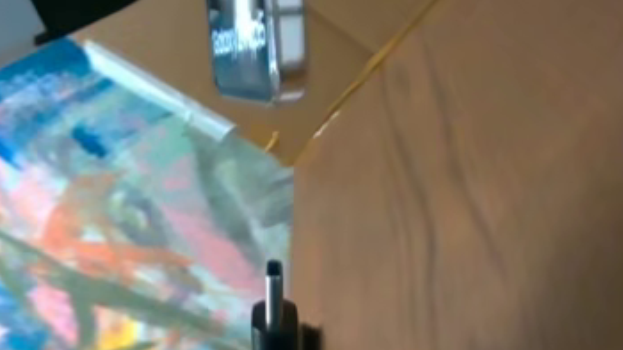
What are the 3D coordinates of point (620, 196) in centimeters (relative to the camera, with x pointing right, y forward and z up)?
(17.6, 34.6, -1.3)

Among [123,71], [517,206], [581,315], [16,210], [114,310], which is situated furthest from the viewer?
[114,310]

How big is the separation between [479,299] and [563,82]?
172 millimetres

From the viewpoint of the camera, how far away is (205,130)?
0.846 meters

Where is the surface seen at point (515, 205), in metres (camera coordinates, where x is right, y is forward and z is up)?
(0.140, 0.415, -0.022)

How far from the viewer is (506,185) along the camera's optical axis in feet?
1.425

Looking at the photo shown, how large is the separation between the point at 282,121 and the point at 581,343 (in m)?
0.570

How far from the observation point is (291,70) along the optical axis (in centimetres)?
11.5

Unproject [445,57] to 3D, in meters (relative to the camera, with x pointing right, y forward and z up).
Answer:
(0.136, 0.619, 0.119)

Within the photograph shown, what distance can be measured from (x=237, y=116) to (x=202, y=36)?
12.7 cm

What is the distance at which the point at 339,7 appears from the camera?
72.8 centimetres

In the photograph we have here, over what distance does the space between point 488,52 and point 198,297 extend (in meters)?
0.722

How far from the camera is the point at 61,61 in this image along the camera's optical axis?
2.584 feet

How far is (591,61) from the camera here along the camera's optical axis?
429 millimetres

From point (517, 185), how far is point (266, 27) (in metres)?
0.348

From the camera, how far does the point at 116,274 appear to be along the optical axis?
1.037 metres

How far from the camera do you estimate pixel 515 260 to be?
38.6 centimetres

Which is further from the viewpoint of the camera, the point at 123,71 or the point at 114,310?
the point at 114,310

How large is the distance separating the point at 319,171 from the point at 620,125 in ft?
1.383

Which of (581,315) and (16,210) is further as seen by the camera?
(16,210)

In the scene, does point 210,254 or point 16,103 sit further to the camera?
point 210,254

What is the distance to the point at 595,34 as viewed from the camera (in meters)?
0.441

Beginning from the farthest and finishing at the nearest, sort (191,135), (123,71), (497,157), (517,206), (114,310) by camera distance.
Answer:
(114,310) > (191,135) > (123,71) > (497,157) > (517,206)
